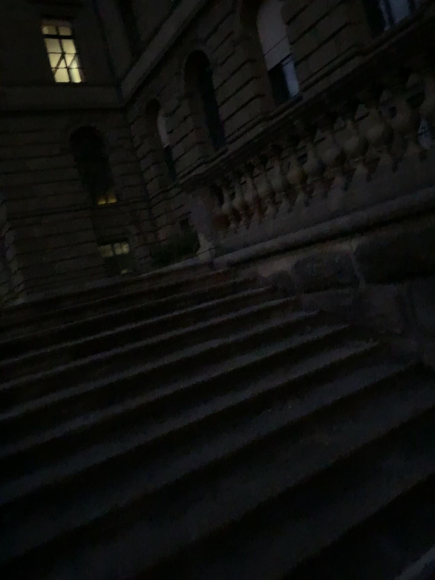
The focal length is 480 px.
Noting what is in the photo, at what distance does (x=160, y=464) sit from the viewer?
2.75 metres

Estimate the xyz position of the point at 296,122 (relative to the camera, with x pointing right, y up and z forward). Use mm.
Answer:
(753, 1510, 4492)

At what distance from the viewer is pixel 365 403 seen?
331 centimetres

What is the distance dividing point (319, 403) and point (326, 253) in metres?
1.52

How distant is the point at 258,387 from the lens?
11.1 feet

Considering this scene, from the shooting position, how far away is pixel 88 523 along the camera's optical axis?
2.34m

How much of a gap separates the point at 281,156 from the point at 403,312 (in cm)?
212

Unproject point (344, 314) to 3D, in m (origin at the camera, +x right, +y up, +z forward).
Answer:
(1.12, -0.27, 4.21)

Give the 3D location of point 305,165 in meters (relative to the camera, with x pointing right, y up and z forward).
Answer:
(0.86, 1.14, 4.63)

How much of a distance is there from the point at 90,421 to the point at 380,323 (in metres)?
2.37

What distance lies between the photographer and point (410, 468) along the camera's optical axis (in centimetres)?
262

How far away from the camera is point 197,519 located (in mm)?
2359

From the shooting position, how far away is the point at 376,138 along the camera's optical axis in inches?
152

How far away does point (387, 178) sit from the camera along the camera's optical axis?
12.5 feet

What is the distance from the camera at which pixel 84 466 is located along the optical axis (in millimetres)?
2713
